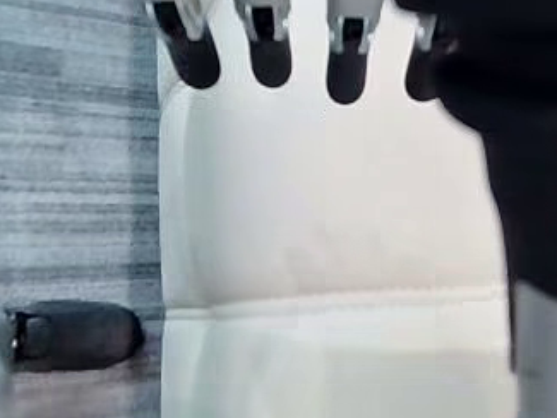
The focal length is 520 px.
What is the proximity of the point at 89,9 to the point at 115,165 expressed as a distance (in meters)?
0.187

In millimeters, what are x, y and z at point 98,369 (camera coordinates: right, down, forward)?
(-185, 167, 568)

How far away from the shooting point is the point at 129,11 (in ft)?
2.108

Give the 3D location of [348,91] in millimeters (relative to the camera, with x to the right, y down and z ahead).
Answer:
(23, -38, 168)

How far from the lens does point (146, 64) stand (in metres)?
0.638

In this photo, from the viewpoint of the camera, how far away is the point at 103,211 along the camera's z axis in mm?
603

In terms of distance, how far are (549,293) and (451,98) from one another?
0.080 ft

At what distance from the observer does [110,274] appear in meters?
0.595

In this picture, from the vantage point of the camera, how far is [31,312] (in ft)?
1.741

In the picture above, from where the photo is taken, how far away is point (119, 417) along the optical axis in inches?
22.70

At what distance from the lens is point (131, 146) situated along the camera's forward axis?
620 millimetres

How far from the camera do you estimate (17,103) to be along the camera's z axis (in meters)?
0.599

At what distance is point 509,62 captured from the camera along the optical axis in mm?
46

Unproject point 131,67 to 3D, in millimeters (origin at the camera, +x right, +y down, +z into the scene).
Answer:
(-170, -166, 633)
